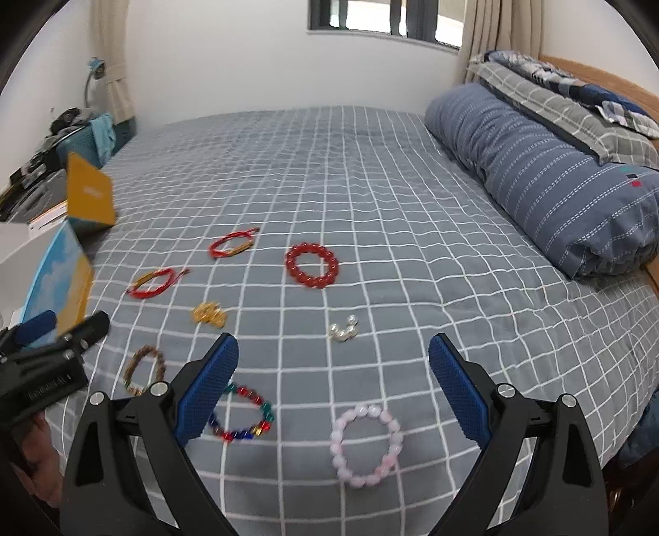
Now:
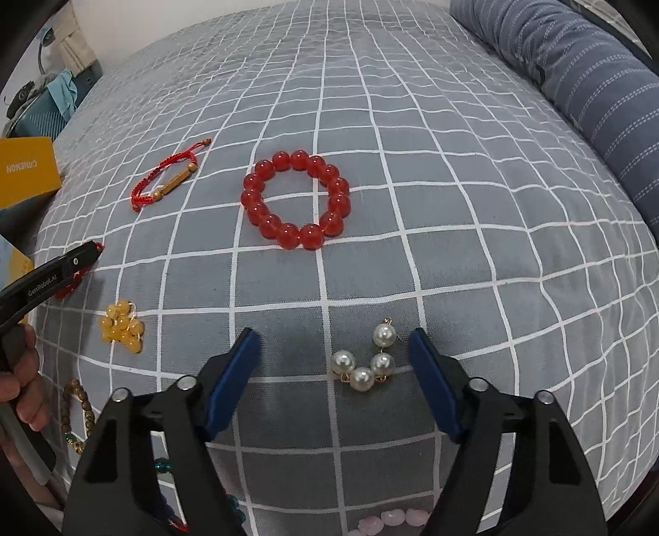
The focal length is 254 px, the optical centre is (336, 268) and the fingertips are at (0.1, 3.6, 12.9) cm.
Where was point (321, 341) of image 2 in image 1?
[323, 322]
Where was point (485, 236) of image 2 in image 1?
[405, 283]
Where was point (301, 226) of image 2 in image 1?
[315, 278]
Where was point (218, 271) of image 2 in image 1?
[274, 293]
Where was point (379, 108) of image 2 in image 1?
[357, 219]
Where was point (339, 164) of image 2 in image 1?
[334, 251]
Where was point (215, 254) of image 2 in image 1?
[272, 286]
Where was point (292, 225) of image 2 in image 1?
[311, 277]
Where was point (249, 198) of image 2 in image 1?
[289, 263]
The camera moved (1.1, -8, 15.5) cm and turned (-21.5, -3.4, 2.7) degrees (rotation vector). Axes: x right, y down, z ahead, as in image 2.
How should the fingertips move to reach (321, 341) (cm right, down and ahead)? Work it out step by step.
Match in image 1: (323, 322)
Lens distortion: small
With the camera's turn undone = (323, 322) rotated by (21.5, 3.4, -2.7) degrees = (339, 226)
Shift in y = 226 − 341 = -115 px
Pixels from centre = 226 − 268 = -42 px
Depth = (focal length × move down − pixels from centre × move ahead) / shift = (254 × (-8) − (-42) × 15.5) / (-115) = (-2032 − (-651)) / (-115) = -1381 / (-115) = 12.0 cm
Right of the camera ≈ -0.7 cm
Down from the camera ≈ 3.6 cm
Offset = (right, down, depth) − fingertips = (-0.7, 3.6, 12.0) − (0.1, 3.6, 12.9) = (-0.8, 0.0, -0.9) cm
Between the fingers? yes
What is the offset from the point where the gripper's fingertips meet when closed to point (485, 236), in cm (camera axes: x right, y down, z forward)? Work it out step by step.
Match in image 1: (405, 283)
Lens distortion: too large to triangulate
Depth by eye ≈ 13.9 cm
Right of the camera ≈ 9.4 cm
Down from the camera ≈ -2.0 cm
Offset = (right, down, depth) − fingertips = (9.4, -2.0, 13.9) − (0.1, 3.6, 12.9) = (9.3, -5.6, 1.0) cm
Between the fingers? no
